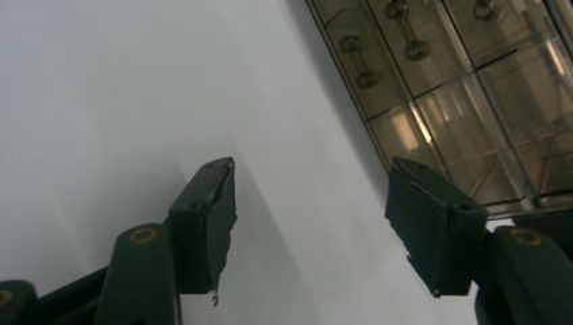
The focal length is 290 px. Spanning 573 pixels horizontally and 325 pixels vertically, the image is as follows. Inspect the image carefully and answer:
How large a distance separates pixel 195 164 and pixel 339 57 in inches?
4.96

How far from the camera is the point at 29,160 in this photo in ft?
0.30

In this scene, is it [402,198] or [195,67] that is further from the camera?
[195,67]

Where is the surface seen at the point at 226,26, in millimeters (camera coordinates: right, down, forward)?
(-31, -72, 154)

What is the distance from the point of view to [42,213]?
0.09m

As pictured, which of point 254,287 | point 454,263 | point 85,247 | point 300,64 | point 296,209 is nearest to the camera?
point 454,263

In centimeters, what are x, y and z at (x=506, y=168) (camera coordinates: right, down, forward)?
(11.5, 0.3, 15.2)

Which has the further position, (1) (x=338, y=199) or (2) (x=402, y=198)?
(1) (x=338, y=199)

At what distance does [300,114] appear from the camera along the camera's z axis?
0.555ft

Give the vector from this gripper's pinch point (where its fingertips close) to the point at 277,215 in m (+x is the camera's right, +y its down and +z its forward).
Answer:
(-0.013, 0.019, 0.029)

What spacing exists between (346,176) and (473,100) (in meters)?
0.08

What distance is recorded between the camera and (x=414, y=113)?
17.6cm

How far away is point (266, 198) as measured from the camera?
0.14 metres

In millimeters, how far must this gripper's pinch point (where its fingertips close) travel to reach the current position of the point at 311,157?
54

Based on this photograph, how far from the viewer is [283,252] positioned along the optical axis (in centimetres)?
13.8

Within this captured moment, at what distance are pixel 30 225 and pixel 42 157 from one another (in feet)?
0.07

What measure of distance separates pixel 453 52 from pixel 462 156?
5.7 cm

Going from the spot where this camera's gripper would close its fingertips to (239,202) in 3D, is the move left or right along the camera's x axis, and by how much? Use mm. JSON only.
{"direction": "left", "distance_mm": 29}

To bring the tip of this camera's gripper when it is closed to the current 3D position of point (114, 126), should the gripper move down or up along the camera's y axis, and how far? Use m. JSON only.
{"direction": "up", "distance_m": 0.020}

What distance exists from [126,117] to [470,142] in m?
0.17

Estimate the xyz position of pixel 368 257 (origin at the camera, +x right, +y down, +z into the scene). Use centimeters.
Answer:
(4.8, 5.6, 17.1)

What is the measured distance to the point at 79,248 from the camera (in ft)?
0.31

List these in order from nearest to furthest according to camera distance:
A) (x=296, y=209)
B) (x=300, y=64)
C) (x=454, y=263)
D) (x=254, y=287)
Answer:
(x=454, y=263), (x=254, y=287), (x=296, y=209), (x=300, y=64)

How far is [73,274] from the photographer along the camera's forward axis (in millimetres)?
91

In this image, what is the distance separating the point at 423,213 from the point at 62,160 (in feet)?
0.38

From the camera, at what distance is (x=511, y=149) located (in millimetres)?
148

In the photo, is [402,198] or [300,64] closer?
[402,198]
